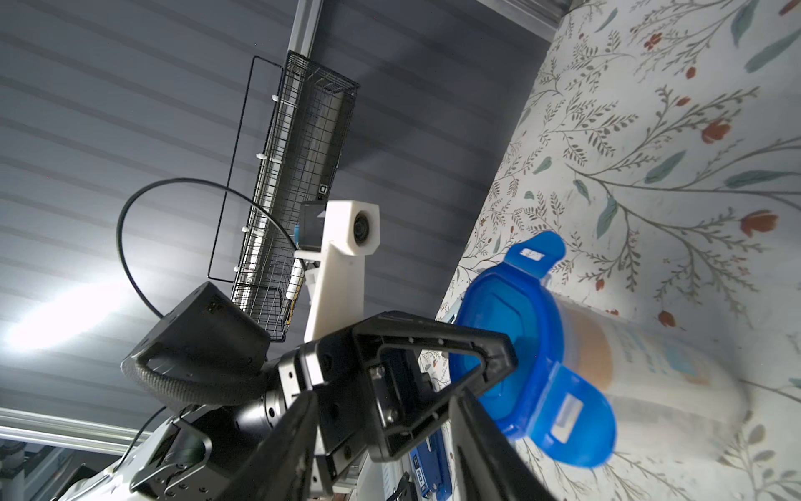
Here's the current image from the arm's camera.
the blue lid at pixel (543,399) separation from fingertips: 71mm
